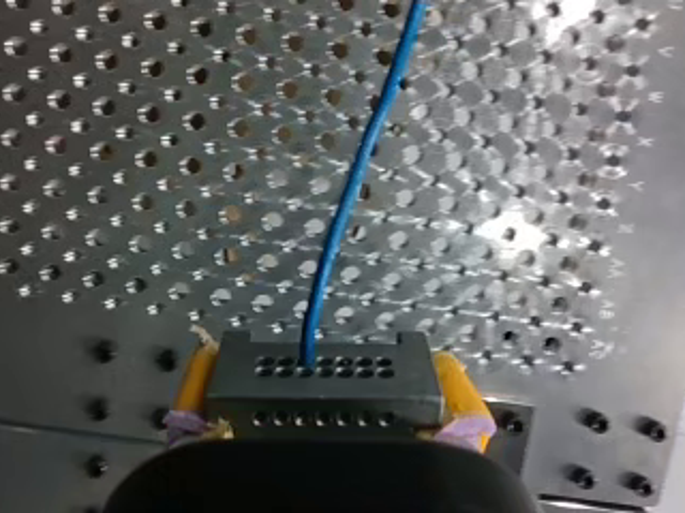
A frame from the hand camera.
How far is the spot at (159, 201) from me, looking through this camera? In cm, please. Tell me briefly.
Depth: 29.4cm.

What is the depth value of the spot at (394, 289)? In cm, please. Tell me briefly.
30.6cm, roughly.

Judge whether the spot at (116, 443) lies more than 40cm away from the camera.
no

Distance of the spot at (283, 221) from the lens? In cm, please. Answer in a sentence.
The depth is 29.8cm.

What's the z-distance of the spot at (251, 204) from the camera? In cm, please. Answer in a sentence.
The depth is 29.6cm.

Less than 50cm from the camera: is that where the spot at (349, 33) is?
yes

